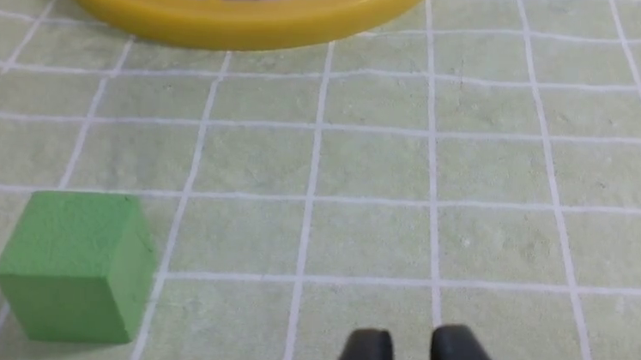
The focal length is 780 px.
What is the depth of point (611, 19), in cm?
40.5
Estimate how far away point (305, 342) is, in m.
0.257
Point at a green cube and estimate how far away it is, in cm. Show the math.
Pixel: (76, 261)
Edge pixels: (72, 341), (78, 193)
Size in the image = √((78 − 72)² + (341 − 193)²) = 148 px
Physical size ≈ 4.8 cm
Depth = focal length × physical size / size in the image = 780 × 4.8 / 148 = 25.3 cm
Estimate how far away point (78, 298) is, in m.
0.238
